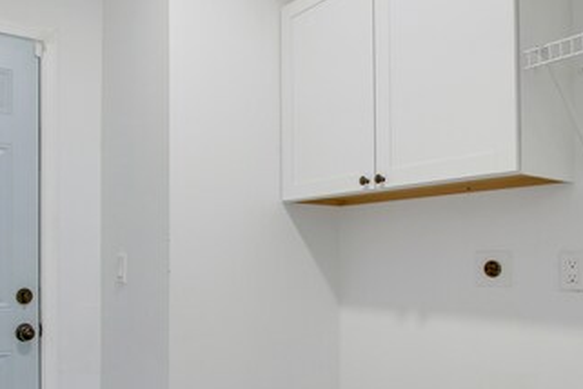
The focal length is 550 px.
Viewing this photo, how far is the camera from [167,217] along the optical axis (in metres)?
1.97

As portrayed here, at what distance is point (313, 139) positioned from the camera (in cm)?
218

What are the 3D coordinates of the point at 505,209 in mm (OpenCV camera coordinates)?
(701, 64, 1958)

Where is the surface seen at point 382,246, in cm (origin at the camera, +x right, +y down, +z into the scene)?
(36, 22, 232)

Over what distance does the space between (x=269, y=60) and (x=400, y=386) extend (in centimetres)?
141

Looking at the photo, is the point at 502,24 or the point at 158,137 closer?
the point at 502,24

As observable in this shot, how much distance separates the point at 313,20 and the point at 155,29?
607 millimetres

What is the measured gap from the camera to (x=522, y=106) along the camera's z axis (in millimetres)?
1639

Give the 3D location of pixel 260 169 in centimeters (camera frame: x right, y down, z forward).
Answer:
(-14, -9, 225)

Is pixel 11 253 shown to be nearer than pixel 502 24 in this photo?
No

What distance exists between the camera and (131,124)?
2254 millimetres

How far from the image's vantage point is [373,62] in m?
2.00

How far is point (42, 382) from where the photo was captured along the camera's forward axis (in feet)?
7.11

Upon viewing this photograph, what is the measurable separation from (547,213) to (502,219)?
0.48 feet

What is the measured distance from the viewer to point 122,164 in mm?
2297

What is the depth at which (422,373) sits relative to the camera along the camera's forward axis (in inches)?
82.9

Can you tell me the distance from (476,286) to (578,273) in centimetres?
33

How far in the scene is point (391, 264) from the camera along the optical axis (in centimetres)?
227

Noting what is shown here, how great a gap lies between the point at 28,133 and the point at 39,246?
49cm

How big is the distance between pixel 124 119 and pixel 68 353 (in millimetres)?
1066

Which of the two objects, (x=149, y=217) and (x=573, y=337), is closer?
(x=573, y=337)
